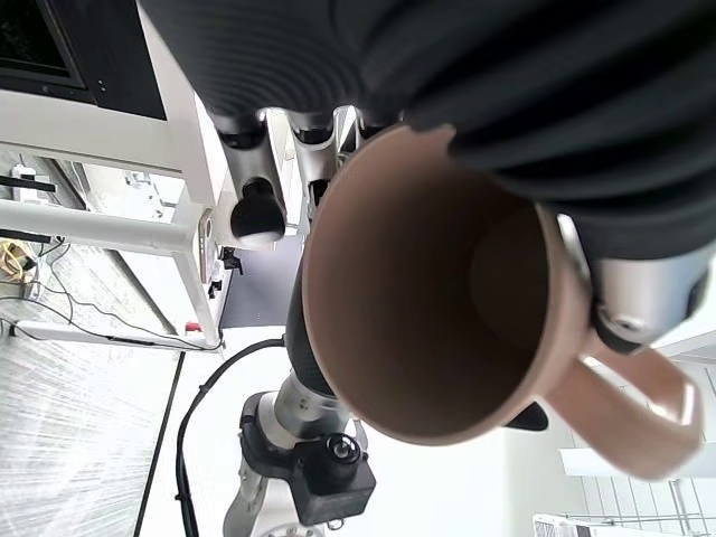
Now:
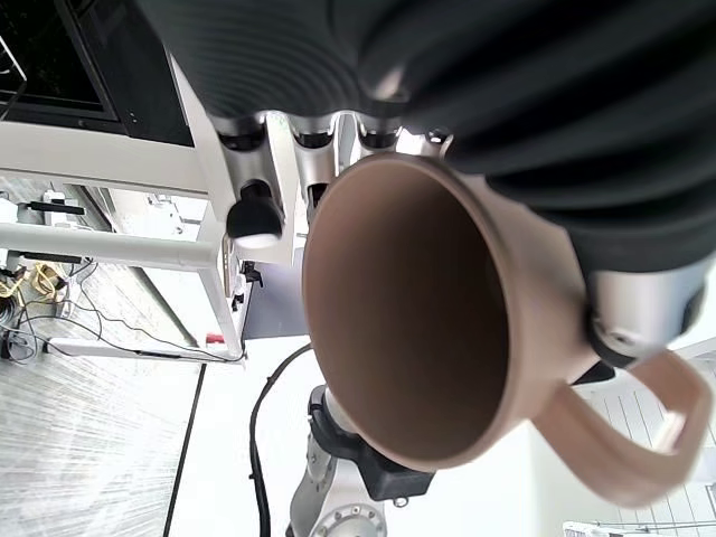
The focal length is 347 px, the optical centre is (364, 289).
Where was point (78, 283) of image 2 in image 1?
[49, 264]
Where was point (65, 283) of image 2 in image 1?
[34, 264]
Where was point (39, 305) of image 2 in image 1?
[6, 286]
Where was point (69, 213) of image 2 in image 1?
[40, 189]
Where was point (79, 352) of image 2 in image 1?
[49, 337]
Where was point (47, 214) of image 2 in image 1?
[16, 190]
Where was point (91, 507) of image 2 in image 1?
[59, 495]
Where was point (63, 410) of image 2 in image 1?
[31, 395]
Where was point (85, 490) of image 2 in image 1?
[54, 478]
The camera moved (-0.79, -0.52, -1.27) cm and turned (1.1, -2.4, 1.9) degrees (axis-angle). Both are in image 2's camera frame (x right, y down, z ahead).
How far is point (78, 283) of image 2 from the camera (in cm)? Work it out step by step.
Match in image 1: (49, 264)
Lens distortion: small
Corrected for the turn = (49, 264) rotated by (-1.1, 2.4, -1.9) degrees = (74, 281)
Shift in x = 74 - 78 = -4 px, too small to triangulate
Depth by eye ≈ 136.6 cm
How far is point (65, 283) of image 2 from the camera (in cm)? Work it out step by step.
Match in image 1: (34, 264)
Lens distortion: small
Corrected for the turn = (34, 264) rotated by (-1.1, 2.4, -1.9) degrees = (60, 282)
Shift in x = 60 - 65 = -5 px, too small to triangulate
Depth by eye ≈ 128.8 cm
